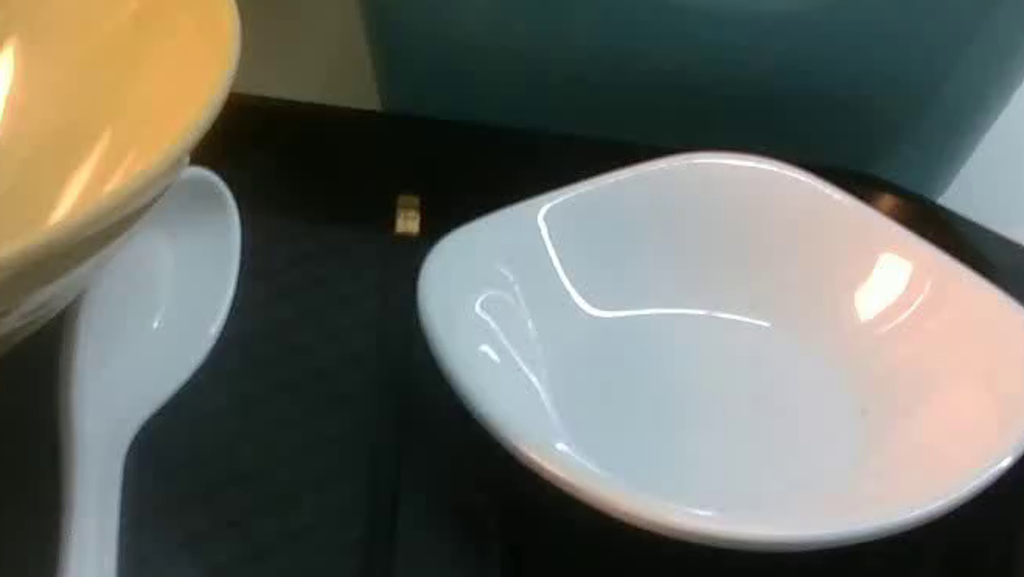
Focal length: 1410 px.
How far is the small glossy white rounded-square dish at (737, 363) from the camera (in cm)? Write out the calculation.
True span ≈ 13.0 cm
Edges: (487, 216), (974, 495)
Apparent span = sqrt((974 - 487)^2 + (495 - 216)^2) = 561 px
Distance from the camera = focal length * true span / apparent span = 1410 * 13.0 / 561 = 32.7 cm
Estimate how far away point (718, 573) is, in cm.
30.2
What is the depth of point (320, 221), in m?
0.39
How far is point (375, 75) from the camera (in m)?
0.42
